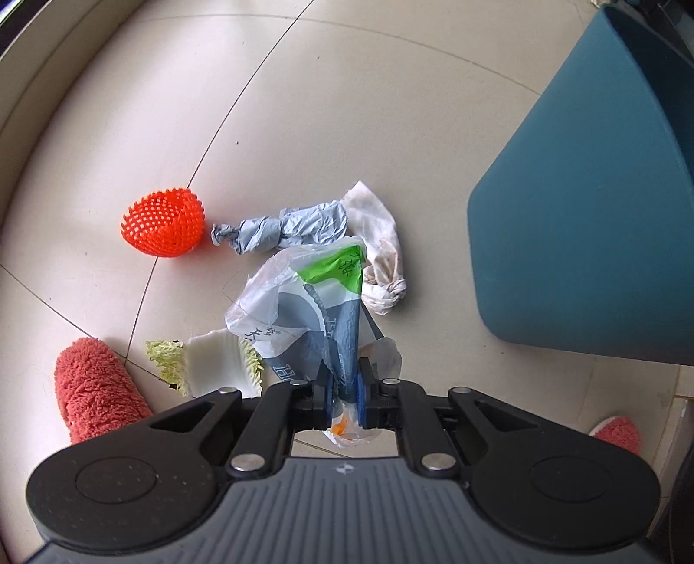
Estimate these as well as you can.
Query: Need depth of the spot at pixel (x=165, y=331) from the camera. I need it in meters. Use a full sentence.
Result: From where the picture was taken, the spot at pixel (x=165, y=331) is about 0.348 m away.
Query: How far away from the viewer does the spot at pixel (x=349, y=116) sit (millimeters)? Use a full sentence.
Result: The distance between the lens and the spot at pixel (x=349, y=116) is 386 mm.
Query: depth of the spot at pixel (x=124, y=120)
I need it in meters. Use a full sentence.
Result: From the viewpoint of this photo, the spot at pixel (x=124, y=120) is 0.390 m away.
